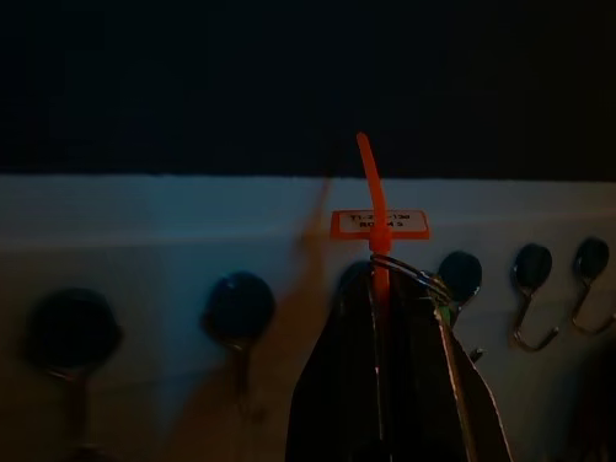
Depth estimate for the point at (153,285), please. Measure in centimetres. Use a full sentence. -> The camera is separated from the point at (153,285) by 13.0 cm.
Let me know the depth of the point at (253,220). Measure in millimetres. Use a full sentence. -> The z-distance from the camera to the point at (253,220) is 142 mm.
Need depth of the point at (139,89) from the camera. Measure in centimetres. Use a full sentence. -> The point at (139,89) sits 12.7 cm from the camera.
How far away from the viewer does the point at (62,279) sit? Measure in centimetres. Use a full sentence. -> The point at (62,279) lies at roughly 12.0 cm from the camera.
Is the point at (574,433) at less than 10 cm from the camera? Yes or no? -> No.
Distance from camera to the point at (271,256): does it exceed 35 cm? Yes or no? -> No.
